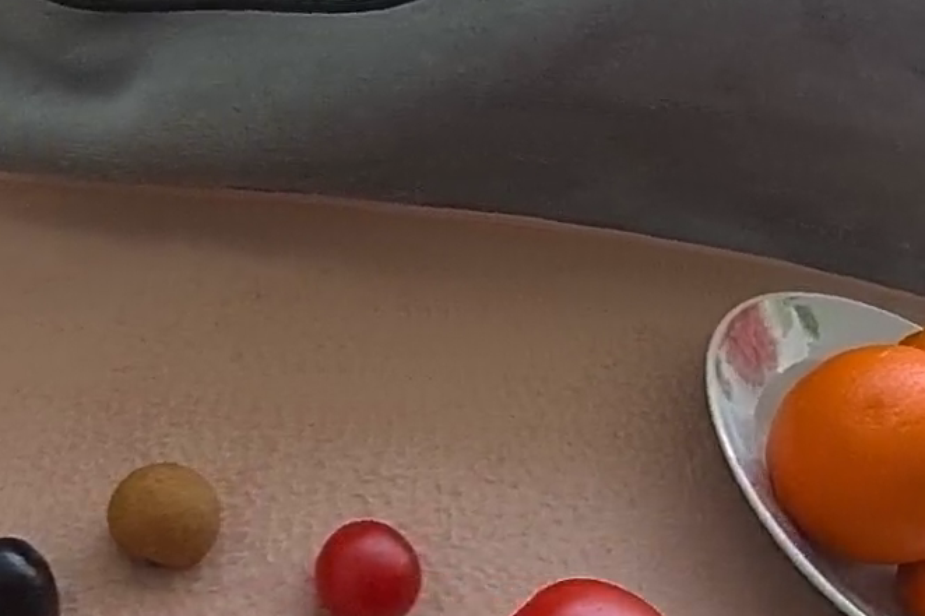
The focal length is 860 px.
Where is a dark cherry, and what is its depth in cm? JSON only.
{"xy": [4, 597], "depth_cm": 15.0}
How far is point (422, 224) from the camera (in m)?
0.308
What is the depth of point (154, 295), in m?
0.243
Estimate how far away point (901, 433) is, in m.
0.217
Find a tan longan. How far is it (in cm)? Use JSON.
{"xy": [162, 513], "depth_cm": 17.8}
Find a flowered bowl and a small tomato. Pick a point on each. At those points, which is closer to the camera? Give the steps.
Flowered bowl: pixel (749, 342), depth ≈ 30.1 cm
Small tomato: pixel (368, 574), depth ≈ 18.9 cm
Depths: 18.9 < 30.1
Closer to the camera: small tomato
